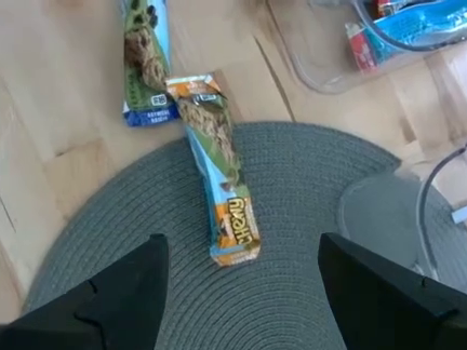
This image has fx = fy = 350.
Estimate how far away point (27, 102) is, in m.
0.243
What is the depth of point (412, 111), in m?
0.280
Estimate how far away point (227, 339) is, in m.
0.254
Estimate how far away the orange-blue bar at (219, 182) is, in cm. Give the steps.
Real size ≈ 13.4 cm
Edges: (191, 76), (240, 263)
Size in pixels = √((240 − 191)² + (263 − 76)²) = 193 px
Depth = focal length × real size ÷ size in pixels = 350 × 13.4 ÷ 193 = 24.3 cm
